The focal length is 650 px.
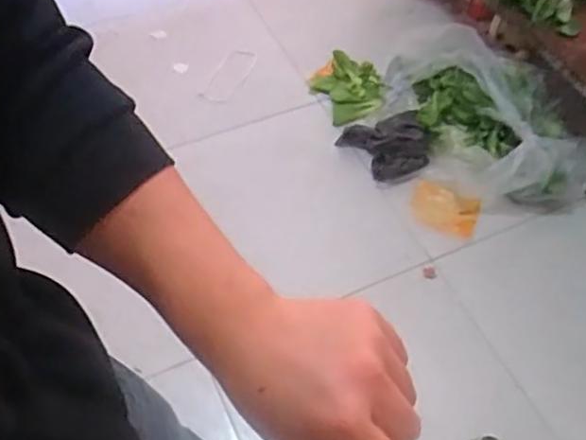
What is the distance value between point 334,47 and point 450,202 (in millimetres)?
626

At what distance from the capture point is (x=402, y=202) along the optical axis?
1.683 metres

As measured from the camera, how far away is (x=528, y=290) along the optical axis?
1549 millimetres

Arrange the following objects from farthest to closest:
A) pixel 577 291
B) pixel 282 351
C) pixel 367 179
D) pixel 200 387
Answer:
1. pixel 367 179
2. pixel 577 291
3. pixel 200 387
4. pixel 282 351

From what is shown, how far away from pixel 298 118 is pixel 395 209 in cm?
38.0

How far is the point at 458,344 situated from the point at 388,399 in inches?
47.62

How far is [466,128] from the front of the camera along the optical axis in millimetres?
1796

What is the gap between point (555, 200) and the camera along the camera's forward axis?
1.643 m

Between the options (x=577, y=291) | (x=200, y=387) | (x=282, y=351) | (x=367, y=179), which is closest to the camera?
(x=282, y=351)

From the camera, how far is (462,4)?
6.985 ft

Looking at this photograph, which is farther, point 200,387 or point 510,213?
point 510,213

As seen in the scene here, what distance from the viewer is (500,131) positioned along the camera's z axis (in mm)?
1728

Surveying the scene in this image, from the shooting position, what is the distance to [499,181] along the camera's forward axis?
63.68 inches

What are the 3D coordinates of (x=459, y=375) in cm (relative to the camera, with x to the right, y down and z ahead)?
(37.0, 34.3, 146.6)

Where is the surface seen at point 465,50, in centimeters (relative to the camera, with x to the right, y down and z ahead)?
(47.3, -46.4, 179.3)

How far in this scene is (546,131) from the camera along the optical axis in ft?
5.766

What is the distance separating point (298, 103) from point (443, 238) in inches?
22.23

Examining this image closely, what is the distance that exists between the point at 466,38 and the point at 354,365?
5.420 feet

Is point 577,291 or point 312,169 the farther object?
point 312,169

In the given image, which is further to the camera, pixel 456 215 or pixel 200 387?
pixel 456 215

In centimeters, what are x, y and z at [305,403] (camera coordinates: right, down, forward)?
(0.6, 9.1, 32.6)

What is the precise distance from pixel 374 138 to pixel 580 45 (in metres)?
0.590

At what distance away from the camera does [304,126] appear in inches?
70.77
